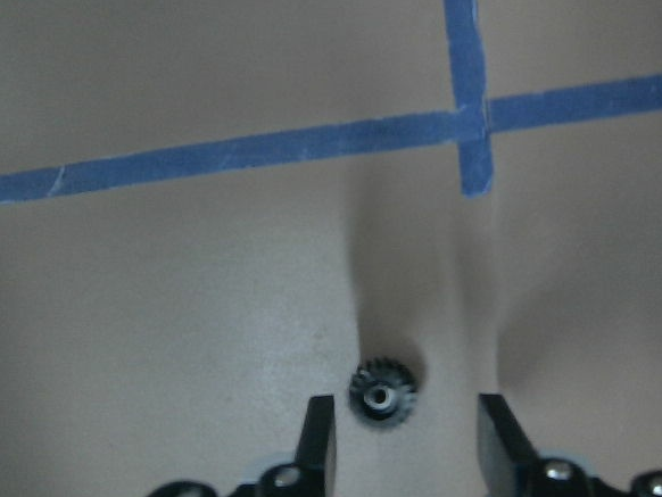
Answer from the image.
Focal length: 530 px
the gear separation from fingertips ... 0.02 m.
